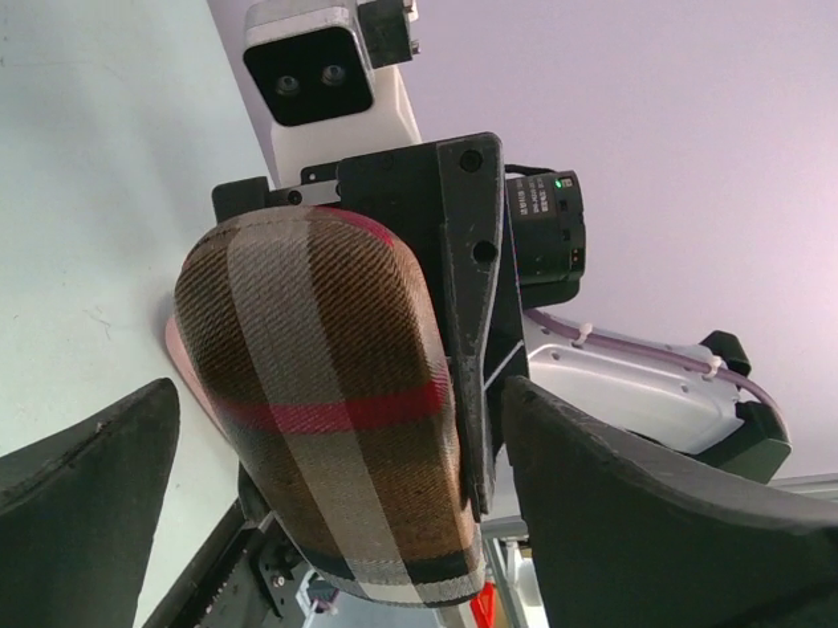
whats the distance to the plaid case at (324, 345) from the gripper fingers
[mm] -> 34 millimeters
